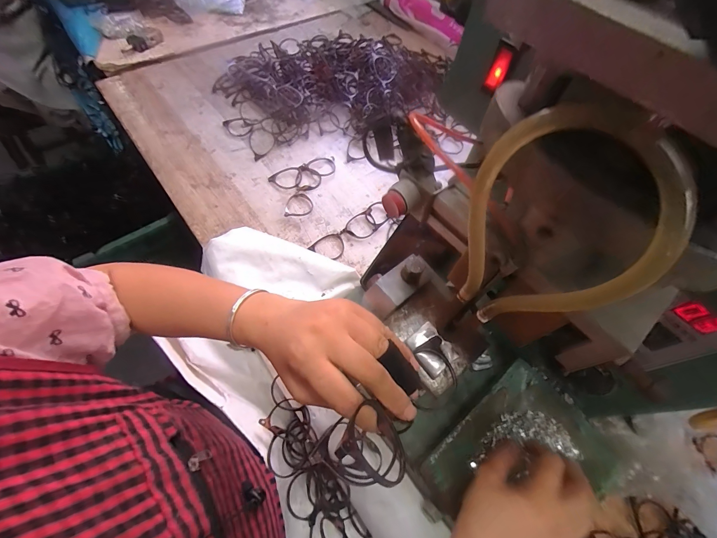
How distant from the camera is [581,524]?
0.29 meters

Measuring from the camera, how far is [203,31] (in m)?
0.83

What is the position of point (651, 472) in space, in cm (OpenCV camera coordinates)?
(40.1, 27.9, 43.6)

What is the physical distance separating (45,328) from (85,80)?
43.18 inches

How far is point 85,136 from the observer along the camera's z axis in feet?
3.73

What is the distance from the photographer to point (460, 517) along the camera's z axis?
0.30m

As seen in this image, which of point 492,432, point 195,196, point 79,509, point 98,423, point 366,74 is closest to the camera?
point 79,509

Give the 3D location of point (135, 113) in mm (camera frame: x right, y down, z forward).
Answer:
(-488, -339, 692)

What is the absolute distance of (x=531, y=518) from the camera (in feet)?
0.92

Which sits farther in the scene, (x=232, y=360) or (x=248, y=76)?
(x=248, y=76)

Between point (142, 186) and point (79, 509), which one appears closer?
point (79, 509)

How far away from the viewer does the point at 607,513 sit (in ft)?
1.36

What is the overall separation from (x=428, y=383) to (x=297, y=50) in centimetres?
85.8

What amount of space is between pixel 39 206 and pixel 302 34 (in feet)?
3.21

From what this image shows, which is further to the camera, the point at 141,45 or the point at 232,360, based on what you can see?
the point at 141,45

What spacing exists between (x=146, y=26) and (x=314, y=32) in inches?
16.72

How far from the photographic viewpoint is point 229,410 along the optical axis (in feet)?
1.36

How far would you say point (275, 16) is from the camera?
2.919 feet

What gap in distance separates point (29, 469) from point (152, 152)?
65.1 centimetres

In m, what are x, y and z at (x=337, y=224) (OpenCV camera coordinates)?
(-0.039, -0.083, 0.592)

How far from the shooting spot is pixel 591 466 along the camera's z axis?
14.76 inches

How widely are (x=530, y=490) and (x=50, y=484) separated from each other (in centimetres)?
36.4

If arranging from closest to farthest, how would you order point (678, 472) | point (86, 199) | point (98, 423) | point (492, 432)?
1. point (98, 423)
2. point (492, 432)
3. point (678, 472)
4. point (86, 199)
